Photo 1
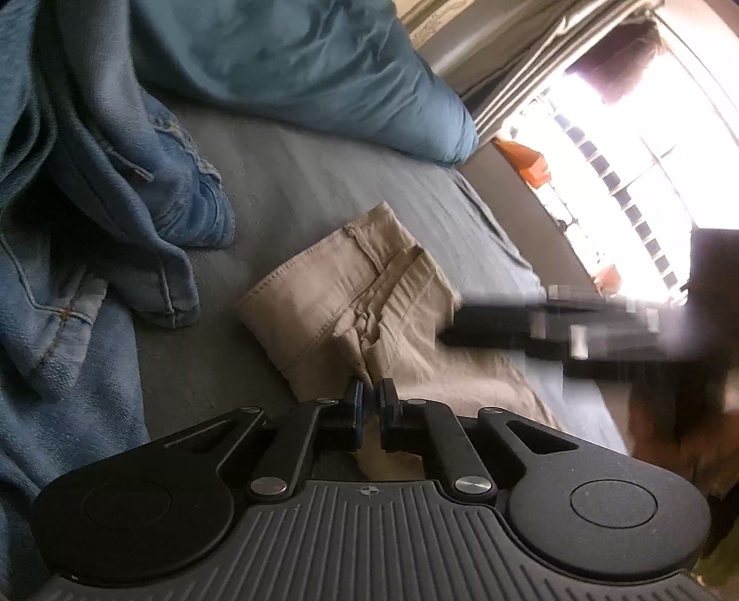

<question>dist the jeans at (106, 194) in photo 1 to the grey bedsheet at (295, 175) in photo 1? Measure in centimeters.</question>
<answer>20.5 centimetres.</answer>
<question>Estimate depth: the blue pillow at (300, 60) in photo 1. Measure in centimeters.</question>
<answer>24.4 centimetres.</answer>
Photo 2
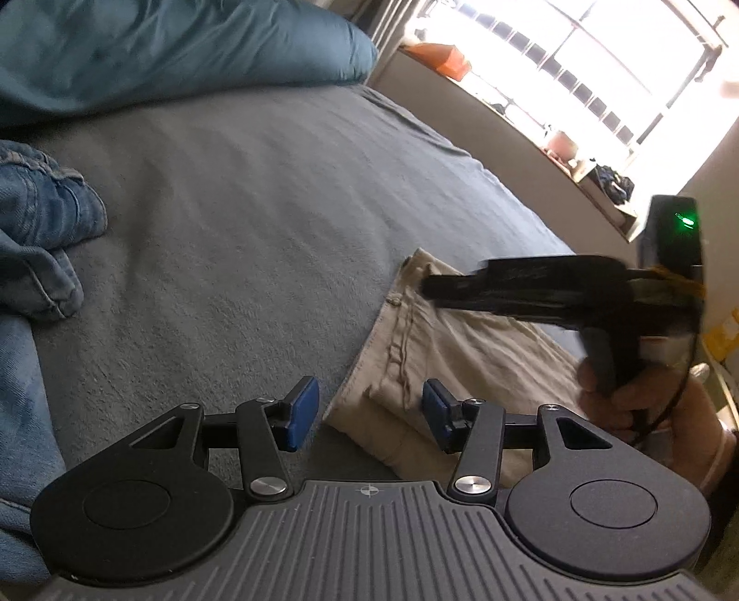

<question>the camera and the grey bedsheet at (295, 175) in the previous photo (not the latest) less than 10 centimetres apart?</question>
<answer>No.</answer>
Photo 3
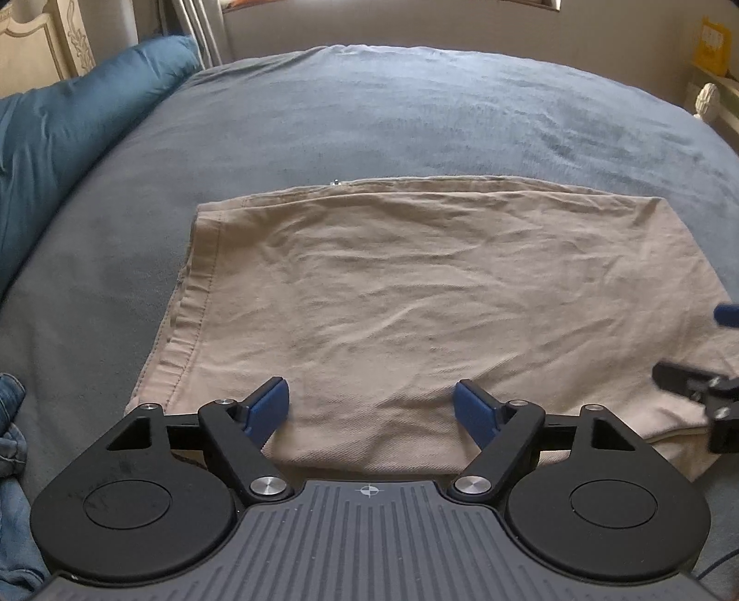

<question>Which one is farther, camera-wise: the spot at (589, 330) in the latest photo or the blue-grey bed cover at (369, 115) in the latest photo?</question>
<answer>The blue-grey bed cover at (369, 115) in the latest photo.</answer>
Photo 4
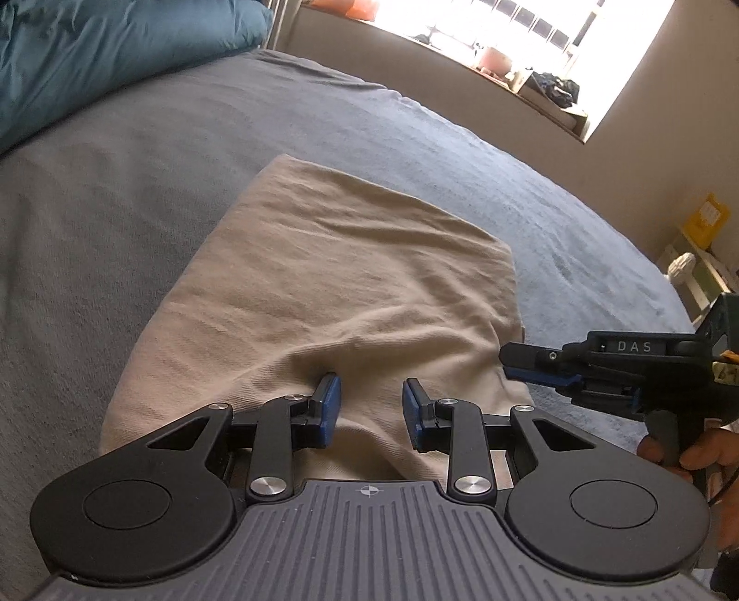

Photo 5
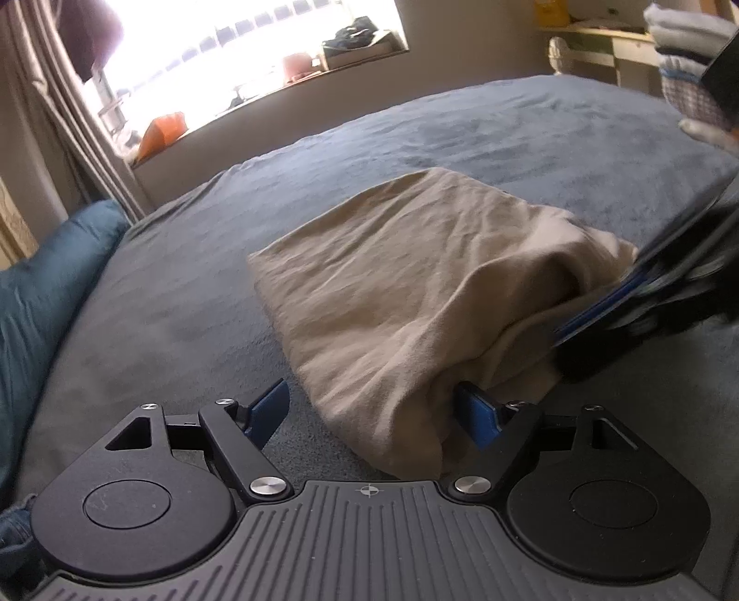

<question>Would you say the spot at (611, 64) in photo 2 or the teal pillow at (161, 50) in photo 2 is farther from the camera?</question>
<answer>The spot at (611, 64) in photo 2.</answer>
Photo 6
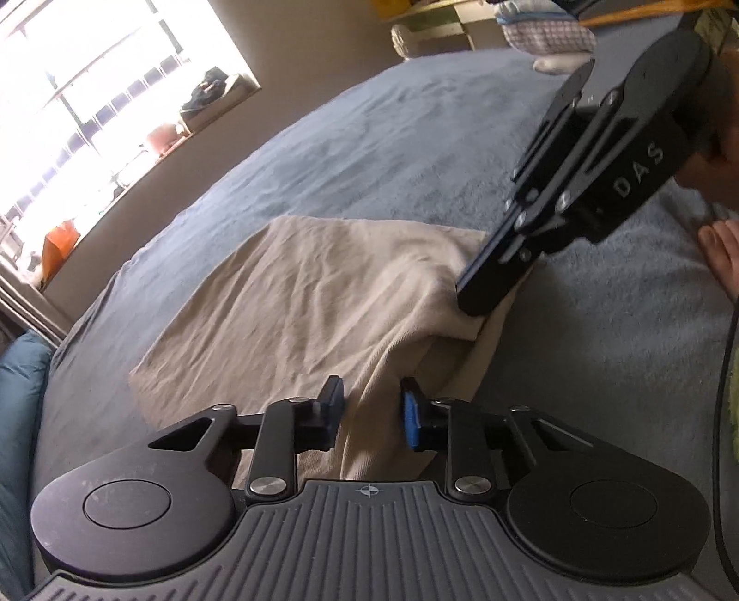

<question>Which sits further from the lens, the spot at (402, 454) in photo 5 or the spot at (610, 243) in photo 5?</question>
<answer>The spot at (610, 243) in photo 5.</answer>
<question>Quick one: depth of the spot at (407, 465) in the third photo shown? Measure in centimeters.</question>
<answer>12.5 centimetres.</answer>
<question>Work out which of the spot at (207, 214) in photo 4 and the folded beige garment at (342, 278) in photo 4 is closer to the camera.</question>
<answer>The folded beige garment at (342, 278) in photo 4.</answer>
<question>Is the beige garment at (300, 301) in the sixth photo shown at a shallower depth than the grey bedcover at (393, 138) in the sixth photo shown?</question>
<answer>Yes.</answer>
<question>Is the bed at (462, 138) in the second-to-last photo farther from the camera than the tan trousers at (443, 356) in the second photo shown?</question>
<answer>Yes.</answer>
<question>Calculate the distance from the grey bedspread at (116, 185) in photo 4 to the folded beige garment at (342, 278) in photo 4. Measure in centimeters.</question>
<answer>21.0 centimetres.</answer>
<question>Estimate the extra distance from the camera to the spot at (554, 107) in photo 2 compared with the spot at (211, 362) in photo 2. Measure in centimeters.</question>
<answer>141.4 centimetres.</answer>
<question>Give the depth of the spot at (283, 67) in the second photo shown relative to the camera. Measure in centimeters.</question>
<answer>38.7 centimetres.</answer>
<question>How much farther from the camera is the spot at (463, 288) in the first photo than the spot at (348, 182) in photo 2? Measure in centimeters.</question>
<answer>6.0 centimetres.</answer>
